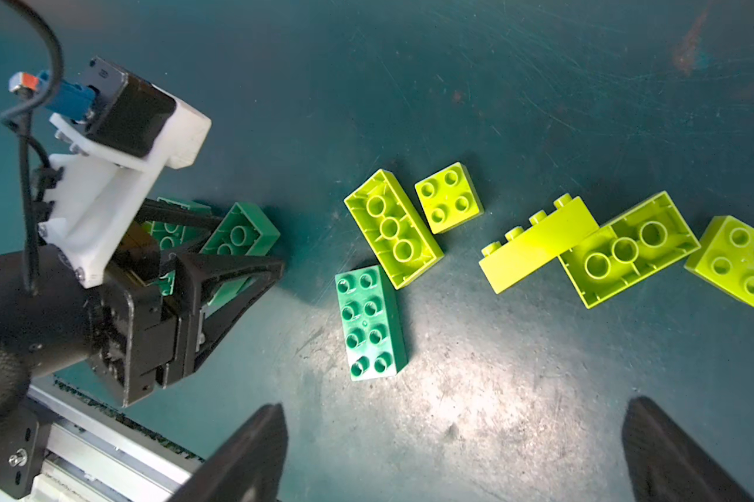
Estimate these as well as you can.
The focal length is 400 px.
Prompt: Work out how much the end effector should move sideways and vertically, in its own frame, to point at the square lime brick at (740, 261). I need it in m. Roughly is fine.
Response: Right by 0.15 meters and down by 0.02 meters

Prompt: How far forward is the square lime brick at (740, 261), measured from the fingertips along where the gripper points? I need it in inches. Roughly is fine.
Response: Roughly 4 inches

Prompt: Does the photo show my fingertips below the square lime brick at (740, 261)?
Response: Yes

